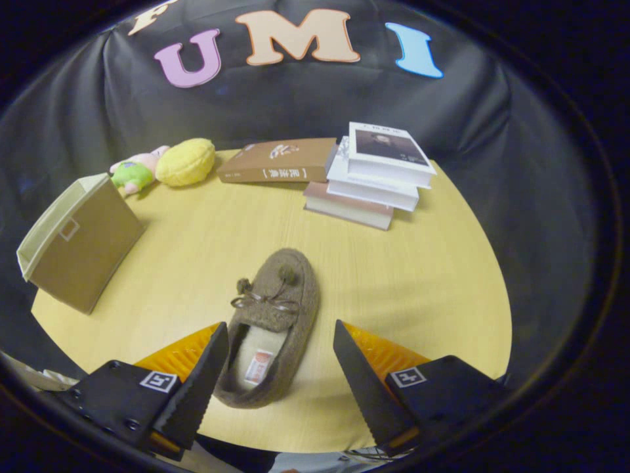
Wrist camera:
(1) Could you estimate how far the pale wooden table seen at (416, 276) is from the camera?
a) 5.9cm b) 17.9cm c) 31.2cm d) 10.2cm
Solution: c
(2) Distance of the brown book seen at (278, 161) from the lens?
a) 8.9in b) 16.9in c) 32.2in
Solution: b
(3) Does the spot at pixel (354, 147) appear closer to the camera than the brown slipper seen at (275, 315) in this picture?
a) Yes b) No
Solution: b
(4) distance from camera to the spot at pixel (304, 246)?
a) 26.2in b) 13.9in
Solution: b
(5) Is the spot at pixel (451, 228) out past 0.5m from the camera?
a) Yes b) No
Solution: b
